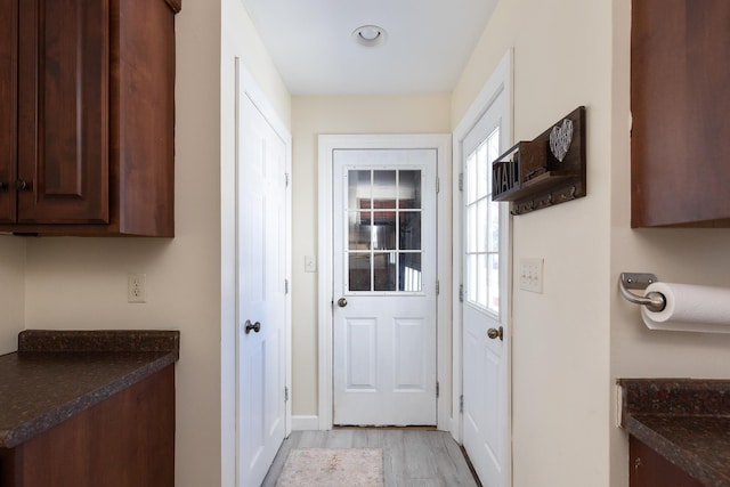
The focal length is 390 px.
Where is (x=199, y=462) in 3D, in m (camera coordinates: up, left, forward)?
(-0.84, 0.64, 1.52)

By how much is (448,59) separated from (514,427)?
1967 mm

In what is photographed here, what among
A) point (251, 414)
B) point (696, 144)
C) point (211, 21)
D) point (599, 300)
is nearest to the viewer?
point (696, 144)

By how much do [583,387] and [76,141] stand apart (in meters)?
1.65

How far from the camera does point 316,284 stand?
2.78 meters

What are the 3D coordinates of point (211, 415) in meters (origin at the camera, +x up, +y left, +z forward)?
(-0.66, 0.59, 1.52)

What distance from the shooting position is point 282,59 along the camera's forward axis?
232cm

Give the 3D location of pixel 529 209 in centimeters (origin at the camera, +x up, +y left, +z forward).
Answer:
(13, -61, 145)

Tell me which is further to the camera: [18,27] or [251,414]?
[251,414]

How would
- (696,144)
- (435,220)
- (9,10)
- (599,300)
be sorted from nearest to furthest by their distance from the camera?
(696,144), (599,300), (9,10), (435,220)

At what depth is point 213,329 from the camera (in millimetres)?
1526

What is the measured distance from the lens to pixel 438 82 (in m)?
2.62

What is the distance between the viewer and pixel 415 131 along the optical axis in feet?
9.16

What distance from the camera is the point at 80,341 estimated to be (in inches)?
59.2

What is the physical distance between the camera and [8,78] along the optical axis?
1.21m

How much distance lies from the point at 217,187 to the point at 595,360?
139cm

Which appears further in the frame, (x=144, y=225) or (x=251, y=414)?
(x=251, y=414)

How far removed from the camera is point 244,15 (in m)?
1.84

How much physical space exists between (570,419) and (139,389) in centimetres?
136

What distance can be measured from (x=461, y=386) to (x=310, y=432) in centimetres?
108

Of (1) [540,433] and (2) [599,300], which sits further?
(1) [540,433]

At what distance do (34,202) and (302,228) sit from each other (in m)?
1.67

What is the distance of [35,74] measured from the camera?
3.98ft
